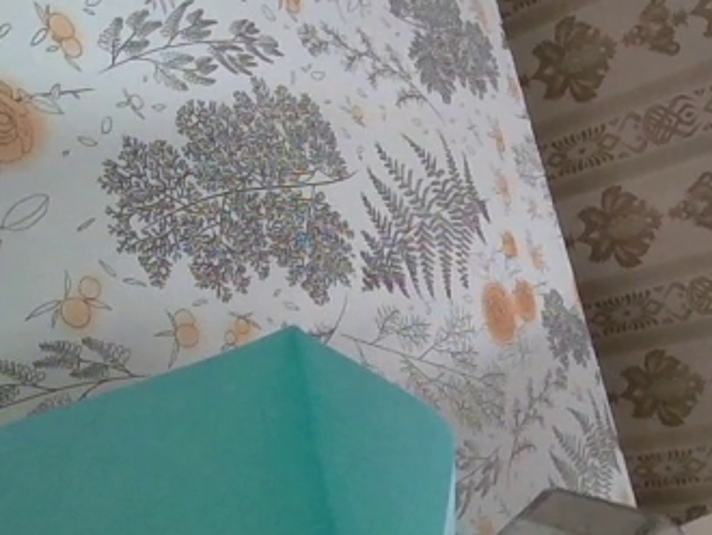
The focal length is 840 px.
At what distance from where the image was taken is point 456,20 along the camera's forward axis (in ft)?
1.929

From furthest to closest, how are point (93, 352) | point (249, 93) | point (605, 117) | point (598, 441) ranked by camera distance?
point (605, 117) → point (598, 441) → point (249, 93) → point (93, 352)

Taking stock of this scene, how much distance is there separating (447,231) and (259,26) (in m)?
0.165

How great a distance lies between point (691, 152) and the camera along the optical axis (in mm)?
646

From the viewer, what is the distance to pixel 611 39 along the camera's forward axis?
0.672 m

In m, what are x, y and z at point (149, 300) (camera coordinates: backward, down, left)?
(-0.326, 0.013, 0.077)

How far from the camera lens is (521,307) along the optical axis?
1.853 ft

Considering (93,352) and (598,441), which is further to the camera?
(598,441)

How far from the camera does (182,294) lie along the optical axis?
1.112 ft

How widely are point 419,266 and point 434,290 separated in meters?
0.018

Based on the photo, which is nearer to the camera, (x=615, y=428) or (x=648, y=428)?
(x=615, y=428)

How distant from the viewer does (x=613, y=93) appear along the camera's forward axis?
677 millimetres

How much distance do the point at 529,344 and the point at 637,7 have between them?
0.288 meters

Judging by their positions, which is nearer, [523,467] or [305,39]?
[305,39]

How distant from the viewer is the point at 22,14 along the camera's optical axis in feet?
1.038

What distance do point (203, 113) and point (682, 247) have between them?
0.435 metres

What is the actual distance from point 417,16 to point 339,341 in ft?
0.797

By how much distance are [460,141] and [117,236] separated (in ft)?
0.940

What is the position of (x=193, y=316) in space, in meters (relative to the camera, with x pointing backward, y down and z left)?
(-0.341, 0.020, 0.064)

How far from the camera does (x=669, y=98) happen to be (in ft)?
2.135

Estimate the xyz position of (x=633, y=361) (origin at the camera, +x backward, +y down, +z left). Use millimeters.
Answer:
(-695, 80, -237)

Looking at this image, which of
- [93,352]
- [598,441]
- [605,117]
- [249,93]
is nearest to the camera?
[93,352]

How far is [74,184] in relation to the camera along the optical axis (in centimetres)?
31.4
